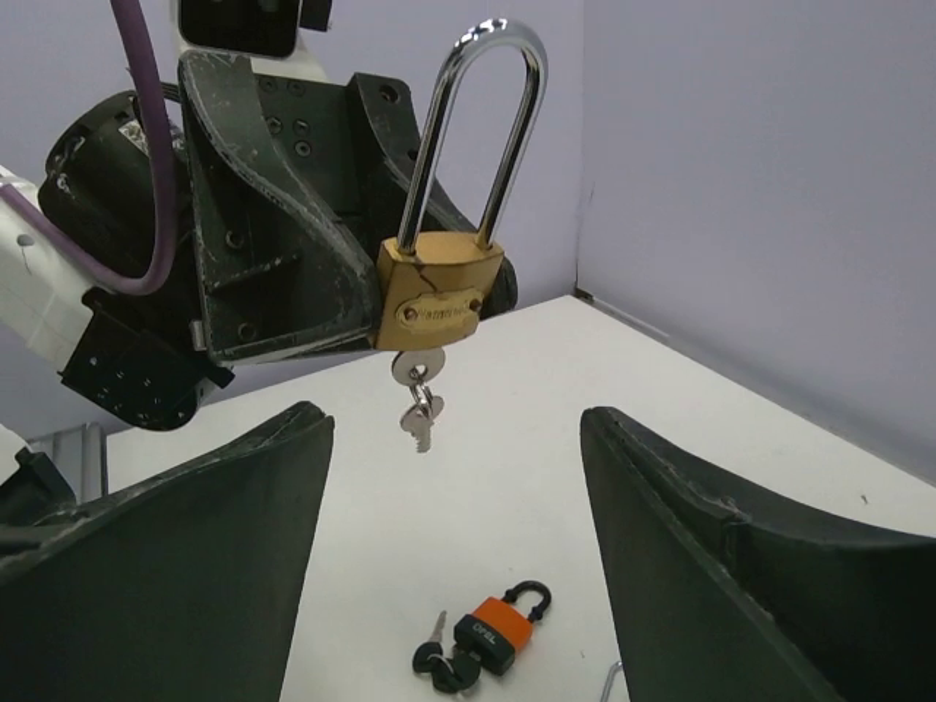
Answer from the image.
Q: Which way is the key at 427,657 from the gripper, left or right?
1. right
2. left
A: 2
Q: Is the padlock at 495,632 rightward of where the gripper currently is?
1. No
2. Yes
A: 2
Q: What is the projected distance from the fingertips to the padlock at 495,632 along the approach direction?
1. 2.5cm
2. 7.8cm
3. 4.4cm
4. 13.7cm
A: 1
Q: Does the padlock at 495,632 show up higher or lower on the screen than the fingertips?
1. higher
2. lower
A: 2
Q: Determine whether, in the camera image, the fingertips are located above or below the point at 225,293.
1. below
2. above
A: 1
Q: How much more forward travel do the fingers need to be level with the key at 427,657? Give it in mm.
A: 11mm
